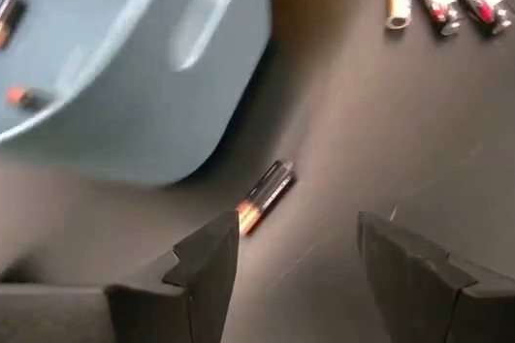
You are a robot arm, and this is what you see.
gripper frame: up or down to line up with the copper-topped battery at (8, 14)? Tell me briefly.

It's up.

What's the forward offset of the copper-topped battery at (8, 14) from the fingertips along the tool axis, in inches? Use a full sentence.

Counting only the direction the gripper points, the copper-topped battery at (8, 14) is ahead of the jaw tips by 8.3 in.

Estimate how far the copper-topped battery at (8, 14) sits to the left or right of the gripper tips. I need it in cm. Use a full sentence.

The off-center distance of the copper-topped battery at (8, 14) from the gripper centerline is 24.2 cm to the left.

